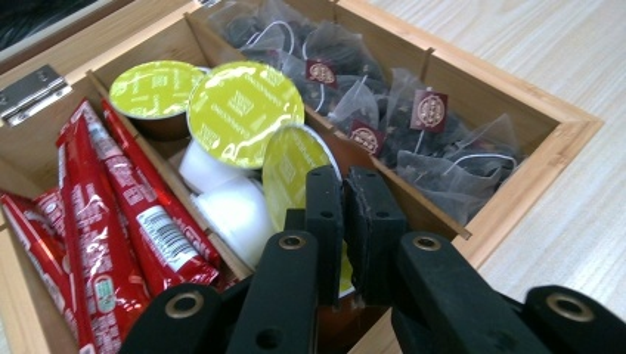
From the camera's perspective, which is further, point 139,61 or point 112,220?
point 139,61

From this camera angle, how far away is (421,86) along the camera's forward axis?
16.8 centimetres

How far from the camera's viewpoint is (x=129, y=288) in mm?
120

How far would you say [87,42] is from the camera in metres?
0.191

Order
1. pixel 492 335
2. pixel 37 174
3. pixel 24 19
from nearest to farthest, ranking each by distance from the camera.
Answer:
pixel 492 335 → pixel 37 174 → pixel 24 19

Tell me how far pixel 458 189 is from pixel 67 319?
0.174 m

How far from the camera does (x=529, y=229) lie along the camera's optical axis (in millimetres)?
183

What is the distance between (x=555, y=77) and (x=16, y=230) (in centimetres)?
33.6

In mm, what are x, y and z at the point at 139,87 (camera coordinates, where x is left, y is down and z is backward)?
(98, -50, -181)

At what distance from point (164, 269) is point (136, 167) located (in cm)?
6.2

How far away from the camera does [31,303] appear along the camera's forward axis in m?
0.124

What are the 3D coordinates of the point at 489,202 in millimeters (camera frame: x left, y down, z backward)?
(-67, 10, -120)

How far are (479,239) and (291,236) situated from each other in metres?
0.077

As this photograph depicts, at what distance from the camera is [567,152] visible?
0.410 feet

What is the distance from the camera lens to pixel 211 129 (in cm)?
14.3

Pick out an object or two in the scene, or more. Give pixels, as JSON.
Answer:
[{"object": "tilted green-lidded capsule", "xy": [296, 165]}]

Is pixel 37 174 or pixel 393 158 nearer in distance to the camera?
pixel 393 158

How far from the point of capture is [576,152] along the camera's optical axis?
0.409ft
